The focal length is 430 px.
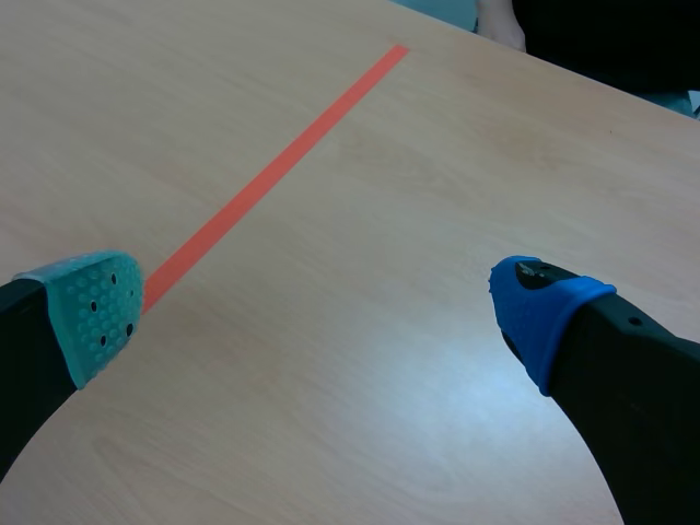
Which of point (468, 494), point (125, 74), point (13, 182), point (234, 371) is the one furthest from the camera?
point (125, 74)

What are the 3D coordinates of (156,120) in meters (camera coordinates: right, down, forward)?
(-0.201, -0.141, 0.427)

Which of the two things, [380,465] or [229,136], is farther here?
[229,136]

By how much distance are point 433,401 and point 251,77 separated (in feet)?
1.299

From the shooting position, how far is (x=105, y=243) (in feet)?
1.128

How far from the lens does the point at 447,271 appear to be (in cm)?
36.6

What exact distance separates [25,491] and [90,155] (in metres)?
0.280

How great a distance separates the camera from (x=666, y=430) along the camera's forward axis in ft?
0.206

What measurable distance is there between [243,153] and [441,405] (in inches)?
11.42

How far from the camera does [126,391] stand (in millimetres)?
284

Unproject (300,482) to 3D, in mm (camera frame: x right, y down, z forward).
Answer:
(-36, 139, 266)

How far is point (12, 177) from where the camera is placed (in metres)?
0.370

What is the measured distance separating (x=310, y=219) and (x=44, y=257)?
0.212 m

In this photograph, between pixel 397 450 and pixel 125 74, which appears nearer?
pixel 397 450

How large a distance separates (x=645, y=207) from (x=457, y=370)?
28.5 cm

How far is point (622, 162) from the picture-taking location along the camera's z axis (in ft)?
1.536

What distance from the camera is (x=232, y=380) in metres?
0.297

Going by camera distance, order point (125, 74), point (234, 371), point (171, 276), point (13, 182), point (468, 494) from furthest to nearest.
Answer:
point (125, 74), point (13, 182), point (171, 276), point (234, 371), point (468, 494)

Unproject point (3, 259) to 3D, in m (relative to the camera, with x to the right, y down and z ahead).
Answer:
(-0.273, -0.001, 0.326)

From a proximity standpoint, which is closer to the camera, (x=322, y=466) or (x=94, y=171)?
(x=322, y=466)

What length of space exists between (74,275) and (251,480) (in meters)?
0.220

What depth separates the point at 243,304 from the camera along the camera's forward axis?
1.077ft

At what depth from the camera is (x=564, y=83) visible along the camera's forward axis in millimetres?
541
